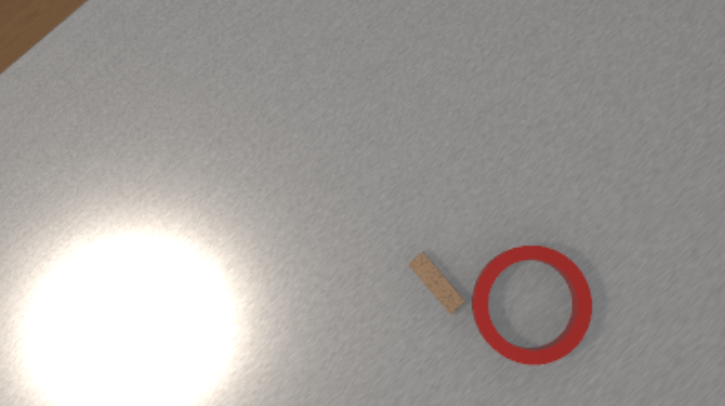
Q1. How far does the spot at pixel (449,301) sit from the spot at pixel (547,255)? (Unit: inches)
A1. 3.7

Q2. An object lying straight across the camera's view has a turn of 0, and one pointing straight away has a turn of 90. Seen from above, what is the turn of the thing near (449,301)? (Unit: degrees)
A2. 50

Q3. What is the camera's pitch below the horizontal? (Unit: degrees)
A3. 84

